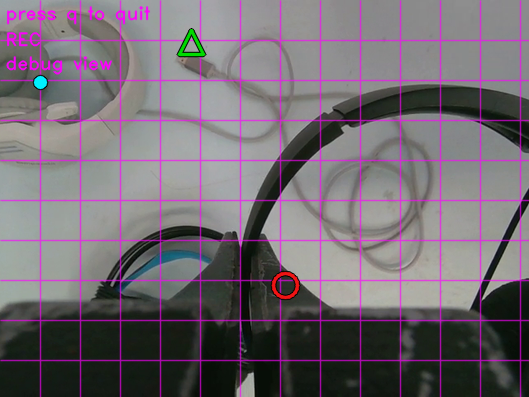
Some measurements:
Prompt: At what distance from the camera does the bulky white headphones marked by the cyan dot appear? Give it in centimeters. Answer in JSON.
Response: {"value_cm": 43.1}

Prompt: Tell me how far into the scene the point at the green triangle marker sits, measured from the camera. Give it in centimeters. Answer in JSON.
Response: {"value_cm": 44.4}

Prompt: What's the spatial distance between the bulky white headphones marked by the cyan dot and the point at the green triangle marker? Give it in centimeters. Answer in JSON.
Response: {"value_cm": 19.4}

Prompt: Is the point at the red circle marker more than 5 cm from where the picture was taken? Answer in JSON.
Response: {"value": true}

